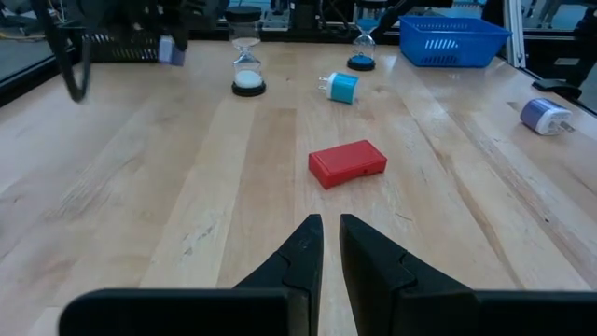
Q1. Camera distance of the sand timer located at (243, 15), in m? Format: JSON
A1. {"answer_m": 0.341}

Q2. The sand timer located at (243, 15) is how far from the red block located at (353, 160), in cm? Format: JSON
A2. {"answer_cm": 21.5}

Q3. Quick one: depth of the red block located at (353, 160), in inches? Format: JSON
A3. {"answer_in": 10.3}

